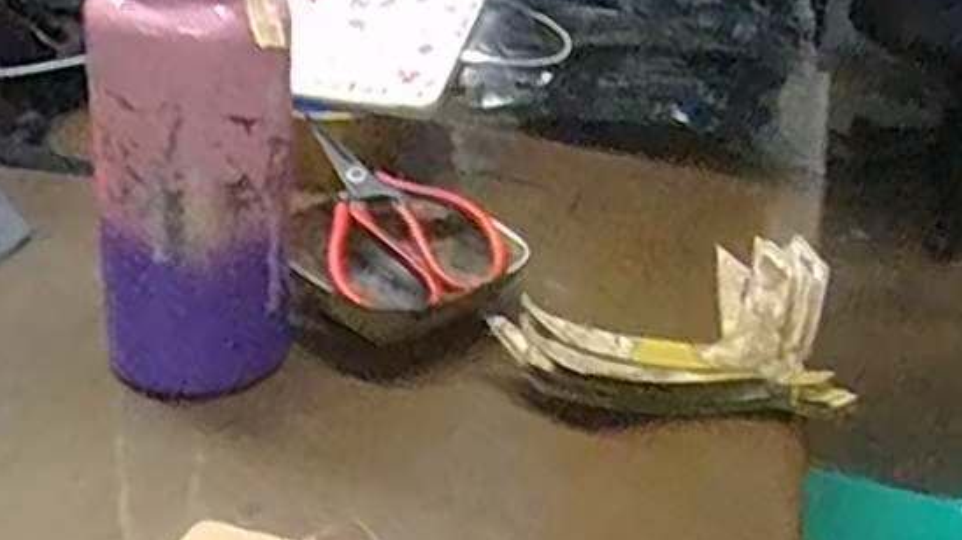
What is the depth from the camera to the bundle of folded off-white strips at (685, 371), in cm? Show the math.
Edge pixels: (488, 329), (828, 266)
Real size parallel to the image plane ~ 20.1 cm
Size in pixels = sqrt((828 - 488)**2 + (329 - 266)**2) = 346 px
Focal length ~ 1140 px
Depth = focal length * real size / size in pixels = 1140 * 20.1 / 346 = 66.2 cm
